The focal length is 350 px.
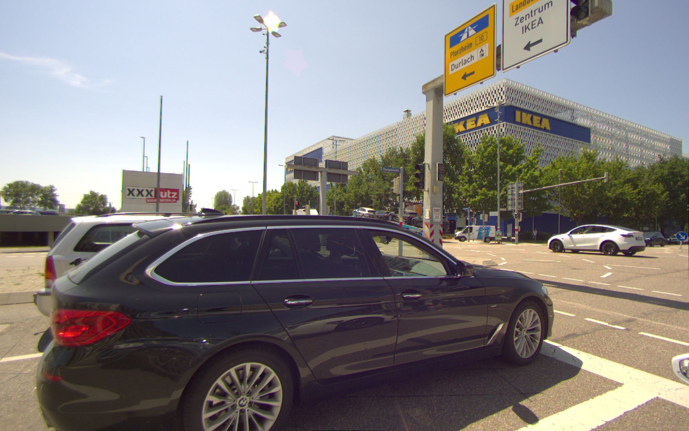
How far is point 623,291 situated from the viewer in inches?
296

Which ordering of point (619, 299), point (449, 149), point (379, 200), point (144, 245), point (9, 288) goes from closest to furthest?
point (144, 245) < point (9, 288) < point (619, 299) < point (449, 149) < point (379, 200)

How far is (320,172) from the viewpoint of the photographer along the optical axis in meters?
28.2

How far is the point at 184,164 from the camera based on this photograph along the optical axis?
1734 inches

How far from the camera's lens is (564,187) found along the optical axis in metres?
51.9

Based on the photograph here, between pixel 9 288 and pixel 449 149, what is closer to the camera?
pixel 9 288

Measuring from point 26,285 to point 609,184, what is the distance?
2507 inches

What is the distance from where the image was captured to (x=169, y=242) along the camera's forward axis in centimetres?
221

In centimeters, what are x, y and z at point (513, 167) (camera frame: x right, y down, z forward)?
(2307, -681, 4908)

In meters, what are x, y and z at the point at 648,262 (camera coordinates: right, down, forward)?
(11.42, 1.61, 13.38)

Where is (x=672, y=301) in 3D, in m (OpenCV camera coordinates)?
(6.04, 1.49, 6.56)

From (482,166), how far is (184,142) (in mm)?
41346

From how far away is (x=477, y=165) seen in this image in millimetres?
52612

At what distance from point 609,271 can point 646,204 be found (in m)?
60.3

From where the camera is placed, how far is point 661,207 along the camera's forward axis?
66.7 metres

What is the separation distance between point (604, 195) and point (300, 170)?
1748 inches

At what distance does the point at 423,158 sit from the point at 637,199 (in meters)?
61.7

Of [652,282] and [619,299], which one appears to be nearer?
[619,299]

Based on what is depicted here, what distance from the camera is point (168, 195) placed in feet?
111

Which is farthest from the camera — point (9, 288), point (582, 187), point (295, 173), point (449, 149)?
point (449, 149)

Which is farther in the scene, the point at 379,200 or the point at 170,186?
the point at 379,200

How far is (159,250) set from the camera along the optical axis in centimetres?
217

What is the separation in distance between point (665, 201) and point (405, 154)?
48.8 meters
